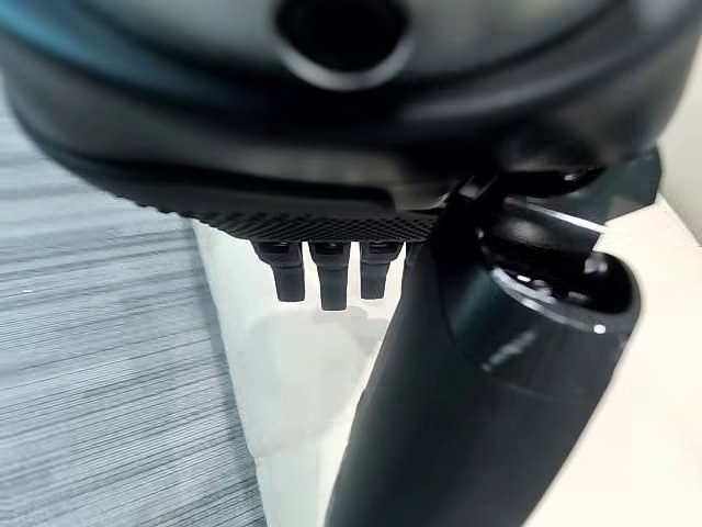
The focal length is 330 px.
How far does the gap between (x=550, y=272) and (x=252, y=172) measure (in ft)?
0.195

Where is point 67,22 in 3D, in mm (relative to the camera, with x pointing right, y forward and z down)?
(-37, 40, -31)

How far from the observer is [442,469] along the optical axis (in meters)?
0.071

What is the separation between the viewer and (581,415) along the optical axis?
62 millimetres

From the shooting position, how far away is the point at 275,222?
80 millimetres

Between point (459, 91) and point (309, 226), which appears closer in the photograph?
point (459, 91)

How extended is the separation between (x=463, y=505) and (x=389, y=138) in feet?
0.252

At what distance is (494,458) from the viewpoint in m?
0.066

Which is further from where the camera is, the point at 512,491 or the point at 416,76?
the point at 512,491

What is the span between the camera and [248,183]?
61 mm

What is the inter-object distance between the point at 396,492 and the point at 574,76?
0.088 metres

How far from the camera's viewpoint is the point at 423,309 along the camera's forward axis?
69mm

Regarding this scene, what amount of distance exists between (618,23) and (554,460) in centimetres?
7.5

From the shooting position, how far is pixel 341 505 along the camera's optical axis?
0.095 m

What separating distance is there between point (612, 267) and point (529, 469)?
44 mm

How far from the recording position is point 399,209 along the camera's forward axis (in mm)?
71

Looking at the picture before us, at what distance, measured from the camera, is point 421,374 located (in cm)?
6.9

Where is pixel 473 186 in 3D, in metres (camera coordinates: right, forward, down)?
(0.021, 0.064, -0.017)

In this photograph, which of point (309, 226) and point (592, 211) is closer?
point (592, 211)

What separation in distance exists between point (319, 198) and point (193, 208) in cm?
2.6

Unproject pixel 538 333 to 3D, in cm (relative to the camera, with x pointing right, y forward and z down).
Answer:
(2.9, 5.6, 1.0)
